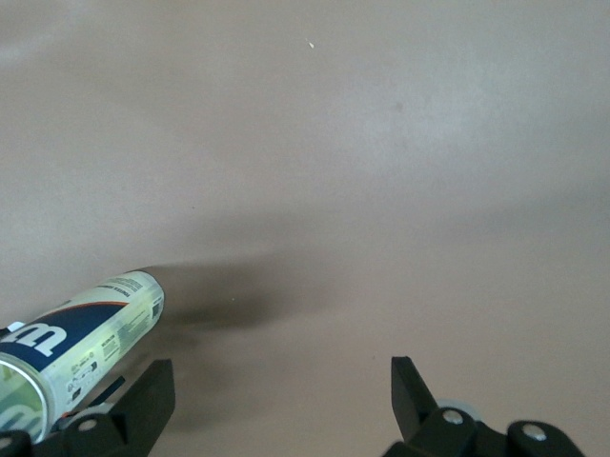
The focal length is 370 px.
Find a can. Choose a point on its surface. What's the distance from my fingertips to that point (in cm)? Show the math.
Where the fingertips would meet: pixel (282, 364), depth ≈ 16.4 cm
Can: pixel (55, 357), depth ≈ 25.3 cm
Forward = object depth - fingertip depth = 25.3 - 16.4 = 8.9 cm
Right of the fingertips ≈ -16.3 cm
Down from the fingertips ≈ 2.9 cm
Distance = √(forward² + right² + down²) = √(8.9² + (-16.3)² + 2.9²) = 18.8 cm
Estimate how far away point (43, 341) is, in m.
0.257
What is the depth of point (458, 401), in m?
0.450
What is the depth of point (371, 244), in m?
0.423
